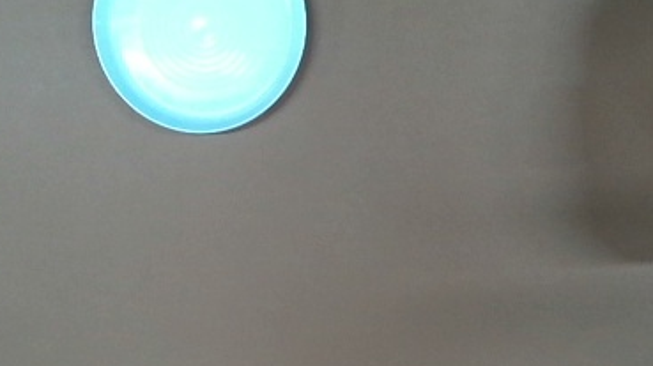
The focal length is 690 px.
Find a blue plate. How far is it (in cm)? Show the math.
Location: (197, 2)
Edges: (92, 22), (305, 22)
Size in the image = 305 − 92 = 213 px
Actual size ≈ 18.4 cm
Depth = focal length × actual size / size in the image = 690 × 18.4 / 213 = 59.6 cm
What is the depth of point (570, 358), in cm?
64.4
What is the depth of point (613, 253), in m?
0.63
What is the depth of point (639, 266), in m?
0.63
